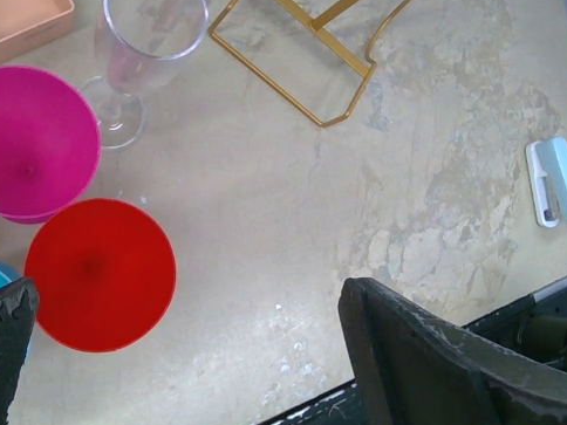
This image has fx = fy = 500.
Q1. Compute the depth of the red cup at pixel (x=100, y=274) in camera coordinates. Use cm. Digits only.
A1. 27.4

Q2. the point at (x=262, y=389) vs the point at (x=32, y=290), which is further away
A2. point at (x=262, y=389)

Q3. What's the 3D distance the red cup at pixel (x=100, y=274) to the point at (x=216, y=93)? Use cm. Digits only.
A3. 25.8

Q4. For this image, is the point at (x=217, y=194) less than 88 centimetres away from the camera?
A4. Yes.

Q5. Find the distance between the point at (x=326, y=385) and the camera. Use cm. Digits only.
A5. 51.0

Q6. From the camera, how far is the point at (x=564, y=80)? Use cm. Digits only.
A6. 70.2

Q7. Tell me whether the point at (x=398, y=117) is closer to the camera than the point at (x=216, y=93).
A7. No.

